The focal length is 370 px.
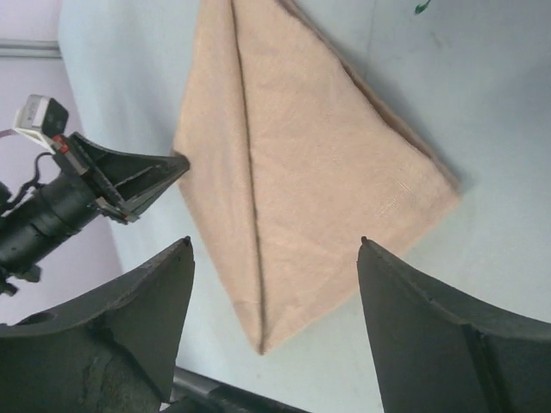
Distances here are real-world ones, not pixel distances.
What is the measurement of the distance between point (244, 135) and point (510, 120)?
200 millimetres

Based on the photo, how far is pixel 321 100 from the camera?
23.7cm

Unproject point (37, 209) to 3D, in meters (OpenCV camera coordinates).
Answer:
(-0.230, 0.003, 0.358)

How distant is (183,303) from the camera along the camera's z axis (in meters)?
0.13

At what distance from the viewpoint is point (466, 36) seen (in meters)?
0.16

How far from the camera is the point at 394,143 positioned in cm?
20.3

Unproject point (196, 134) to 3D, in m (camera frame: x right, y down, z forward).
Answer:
(-0.080, -0.073, 0.376)

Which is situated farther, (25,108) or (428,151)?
(25,108)

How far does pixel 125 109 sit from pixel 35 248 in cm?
24.4

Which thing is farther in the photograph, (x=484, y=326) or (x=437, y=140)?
(x=437, y=140)

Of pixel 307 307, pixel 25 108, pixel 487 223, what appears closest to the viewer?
pixel 487 223

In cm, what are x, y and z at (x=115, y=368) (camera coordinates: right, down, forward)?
(-3.4, 3.4, 7.8)

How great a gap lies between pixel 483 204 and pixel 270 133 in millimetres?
160

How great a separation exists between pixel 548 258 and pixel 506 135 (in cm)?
5.6

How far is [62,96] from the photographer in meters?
0.84

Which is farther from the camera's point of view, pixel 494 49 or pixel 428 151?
pixel 428 151

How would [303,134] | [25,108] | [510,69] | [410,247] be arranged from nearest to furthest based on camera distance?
1. [510,69]
2. [410,247]
3. [303,134]
4. [25,108]

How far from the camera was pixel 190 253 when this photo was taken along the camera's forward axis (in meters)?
0.14

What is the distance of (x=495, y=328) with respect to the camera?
0.07 metres

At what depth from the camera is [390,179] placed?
210 millimetres

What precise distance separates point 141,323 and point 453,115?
0.529 ft

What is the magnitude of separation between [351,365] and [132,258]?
50.0cm

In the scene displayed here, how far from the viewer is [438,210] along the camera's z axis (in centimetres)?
19.1
